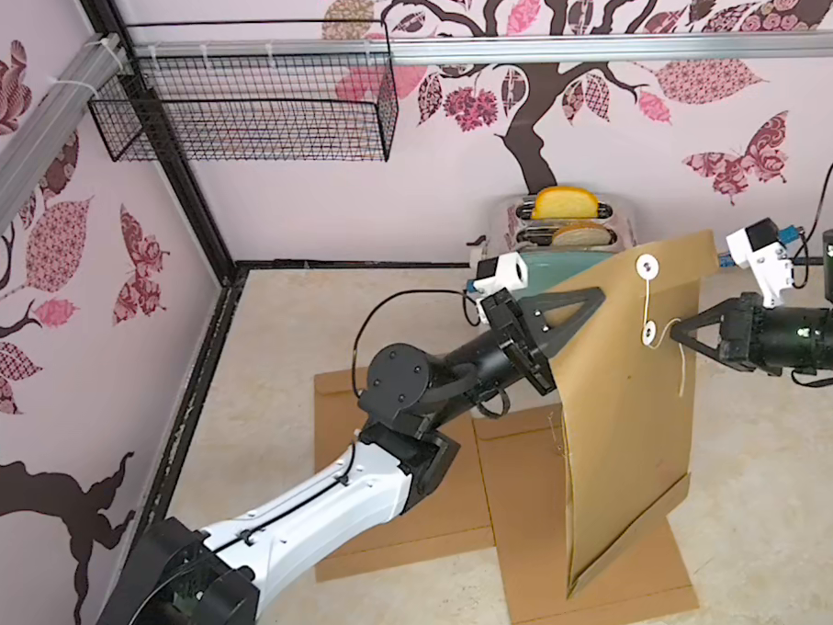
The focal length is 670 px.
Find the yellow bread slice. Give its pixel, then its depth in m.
(562, 202), 1.043 m
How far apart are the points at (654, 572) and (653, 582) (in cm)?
1.3
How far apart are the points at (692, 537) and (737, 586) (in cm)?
8.2
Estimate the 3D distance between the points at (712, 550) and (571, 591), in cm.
33.0
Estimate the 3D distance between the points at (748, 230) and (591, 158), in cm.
50.8
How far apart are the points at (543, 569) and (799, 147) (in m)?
0.79
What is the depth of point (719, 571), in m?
0.88
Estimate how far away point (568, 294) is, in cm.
63.5
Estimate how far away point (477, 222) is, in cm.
118.5
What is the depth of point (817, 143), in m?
1.09
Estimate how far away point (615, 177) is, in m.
1.15
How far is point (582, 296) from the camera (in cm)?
62.6
